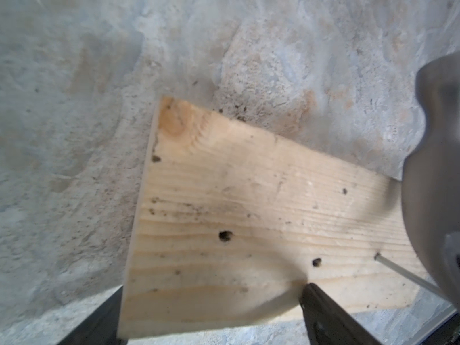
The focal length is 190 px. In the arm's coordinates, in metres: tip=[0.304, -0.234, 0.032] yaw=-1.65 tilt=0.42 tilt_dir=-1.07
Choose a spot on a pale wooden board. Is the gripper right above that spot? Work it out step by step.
Pale wooden board: pixel (302, 206)
Going straight down, the gripper lands at: (219, 289)
Offset right in the image: about 0.035 m
Offset up in the image: about 0.041 m
Image right, in the arm's axes = (cos(yaw), sin(yaw)) = (cos(-1.65), sin(-1.65)) = (-0.079, -0.997)
Image up, in the arm's axes = (-sin(yaw), cos(yaw)) = (0.997, -0.079)
Move = offset right * image right + offset up * image up = 0.035 * (-0.079, -0.997) + 0.041 * (0.997, -0.079) = (0.038, -0.038) m
New position = tip + move = (0.304, -0.234) + (0.038, -0.038) = (0.342, -0.272) m
Distance to move = sqrt(0.038^2 + (-0.038)^2) = 0.054 m
Lined up (within 0.02 m)? 0.054 >= 0.02, so no
